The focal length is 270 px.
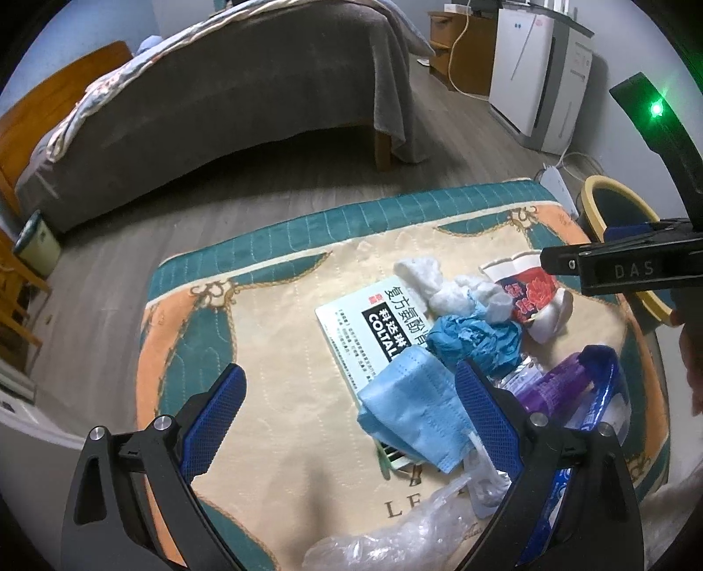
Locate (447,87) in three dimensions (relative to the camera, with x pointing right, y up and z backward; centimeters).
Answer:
(55.0, 117.1, -116.5)

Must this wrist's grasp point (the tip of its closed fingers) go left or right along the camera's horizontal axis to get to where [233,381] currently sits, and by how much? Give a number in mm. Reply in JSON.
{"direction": "left", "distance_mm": 47}

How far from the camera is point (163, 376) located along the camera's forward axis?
193 millimetres

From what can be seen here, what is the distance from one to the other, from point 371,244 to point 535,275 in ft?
0.50

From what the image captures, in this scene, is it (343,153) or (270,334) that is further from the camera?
(343,153)

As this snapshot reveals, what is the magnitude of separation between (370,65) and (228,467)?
27.24 inches

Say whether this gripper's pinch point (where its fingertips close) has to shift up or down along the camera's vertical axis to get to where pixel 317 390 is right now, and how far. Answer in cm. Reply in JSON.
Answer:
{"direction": "down", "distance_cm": 3.9}

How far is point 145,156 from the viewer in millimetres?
575

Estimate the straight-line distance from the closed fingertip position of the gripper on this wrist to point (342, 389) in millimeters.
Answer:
69

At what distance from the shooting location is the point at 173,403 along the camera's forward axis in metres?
0.18

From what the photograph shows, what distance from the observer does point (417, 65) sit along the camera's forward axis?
154.0 centimetres

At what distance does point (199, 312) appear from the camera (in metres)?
0.22

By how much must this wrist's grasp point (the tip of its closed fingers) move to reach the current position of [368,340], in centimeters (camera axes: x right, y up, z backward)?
(1.2, 0.0, -5.5)

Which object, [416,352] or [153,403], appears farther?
[153,403]

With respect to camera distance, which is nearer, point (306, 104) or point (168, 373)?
point (168, 373)

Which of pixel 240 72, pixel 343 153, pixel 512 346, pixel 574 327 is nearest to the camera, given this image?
pixel 512 346

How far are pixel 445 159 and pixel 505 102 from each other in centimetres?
54.2

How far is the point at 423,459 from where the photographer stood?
13.0cm

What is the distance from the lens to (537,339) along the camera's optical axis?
16.6 centimetres

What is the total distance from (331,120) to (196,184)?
52.8 centimetres

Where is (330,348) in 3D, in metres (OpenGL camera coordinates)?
(-0.017, -0.045, -0.205)

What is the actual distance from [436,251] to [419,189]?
47.3 cm

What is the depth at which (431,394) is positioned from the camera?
0.13 meters

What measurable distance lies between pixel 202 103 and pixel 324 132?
0.47 metres

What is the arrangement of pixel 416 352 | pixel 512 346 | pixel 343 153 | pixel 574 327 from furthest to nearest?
pixel 343 153
pixel 574 327
pixel 512 346
pixel 416 352

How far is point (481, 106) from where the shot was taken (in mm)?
1014

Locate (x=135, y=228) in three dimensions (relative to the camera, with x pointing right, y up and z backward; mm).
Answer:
(-744, 212, -695)
